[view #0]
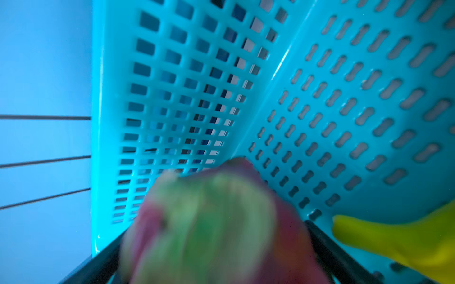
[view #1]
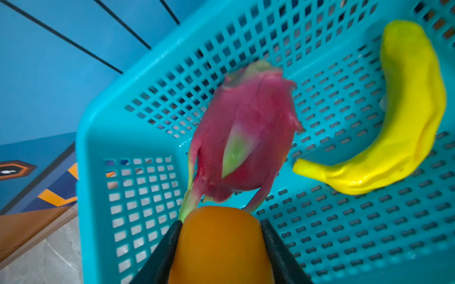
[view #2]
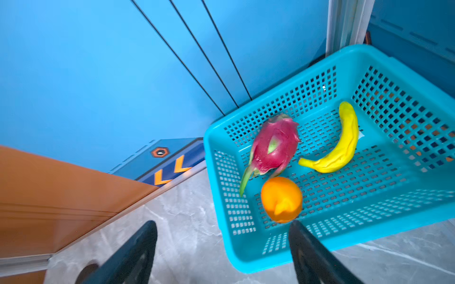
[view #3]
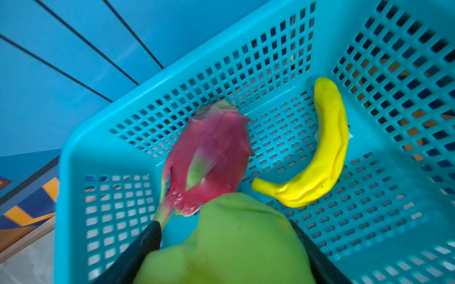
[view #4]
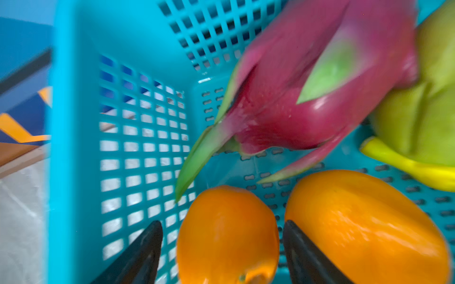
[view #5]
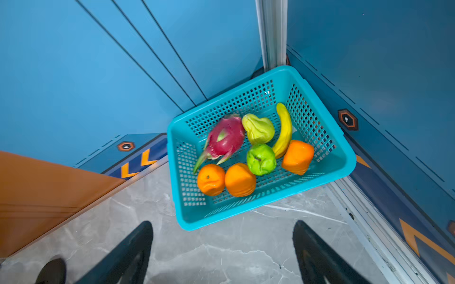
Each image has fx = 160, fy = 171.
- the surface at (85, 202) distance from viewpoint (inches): 22.8
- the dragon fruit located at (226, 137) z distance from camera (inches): 15.3
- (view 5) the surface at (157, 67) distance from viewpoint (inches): 12.8
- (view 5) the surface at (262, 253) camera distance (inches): 13.7
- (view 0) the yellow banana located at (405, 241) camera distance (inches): 2.6
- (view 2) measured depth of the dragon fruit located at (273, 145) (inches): 11.8
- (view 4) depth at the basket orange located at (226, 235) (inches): 3.4
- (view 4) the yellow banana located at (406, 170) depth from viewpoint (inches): 4.4
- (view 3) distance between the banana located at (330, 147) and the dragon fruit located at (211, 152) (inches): 4.8
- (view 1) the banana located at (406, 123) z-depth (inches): 4.7
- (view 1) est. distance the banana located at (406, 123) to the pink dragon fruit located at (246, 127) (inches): 4.8
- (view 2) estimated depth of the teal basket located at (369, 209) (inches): 9.6
